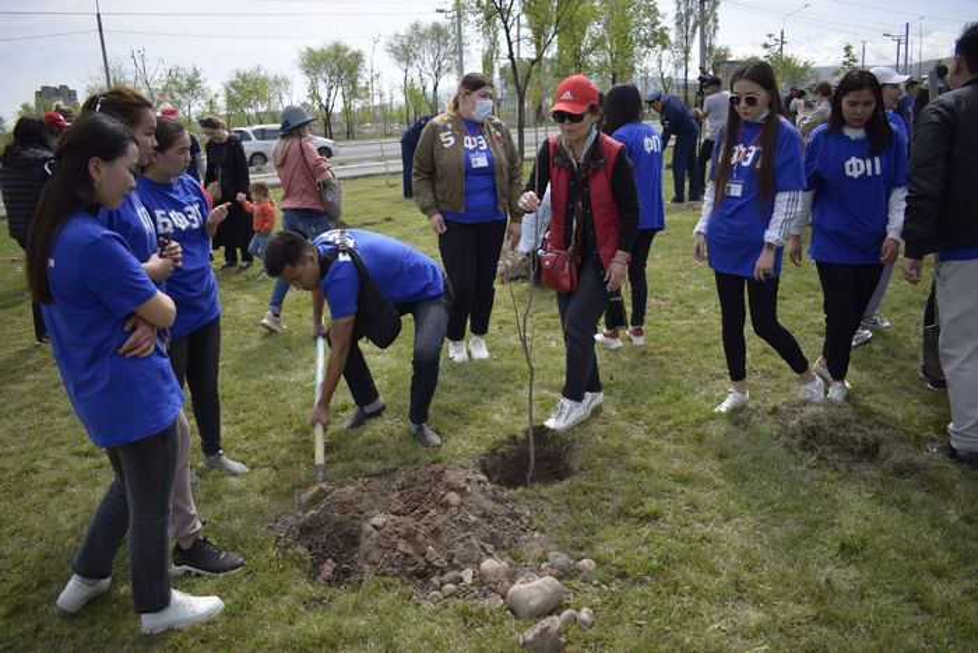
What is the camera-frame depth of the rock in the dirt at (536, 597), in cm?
275.2
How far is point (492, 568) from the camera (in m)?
2.98
